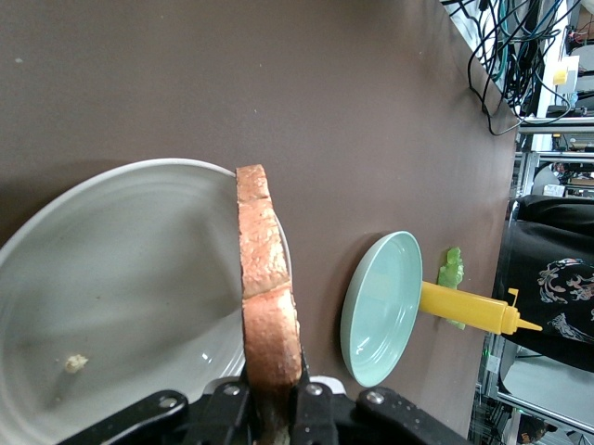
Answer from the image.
Work out how far the pale plate bowl near (112, 279) is from the camera's viewpoint.
Answer:
19.9 centimeters
Depth to pixel (124, 183), please.
Answer:
18.1 centimeters
Need depth of pixel (554, 203) from the camera.
Answer:
120.2 centimeters
If you stretched a string from the pale plate bowl near (112, 279) straight to pixel (277, 201), how long would it be?
Answer:
14.3 centimeters
Order pixel (277, 201) and pixel (88, 92) by distance to the camera: which is closest?
Answer:
pixel (88, 92)
